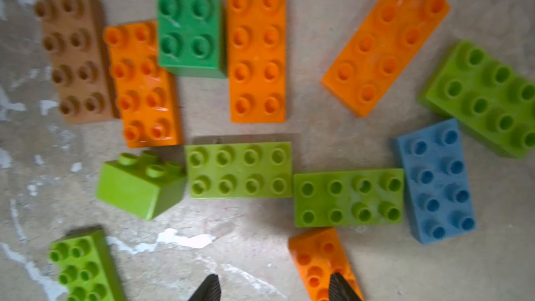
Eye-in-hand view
Best lateral move for the gripper to line up with the dark green brick at <190, 34>: left.
To reach the orange brick at <318, 262>, the blue brick at <435, 183> would have to move horizontally in the image, toward the left.
As viewed by the camera, the brown brick at <73, 58> sits, relative to the gripper fingers, on the left.
best vertical move in the frame to get closer to the blue brick at <435, 183>: up
Along the image's vertical axis, the blue brick at <435, 183> is displaced from the dark green brick at <190, 34> in this direction: down.
The vertical direction in the picture that takes the orange brick at <318, 262> to the blue brick at <435, 183> is up.
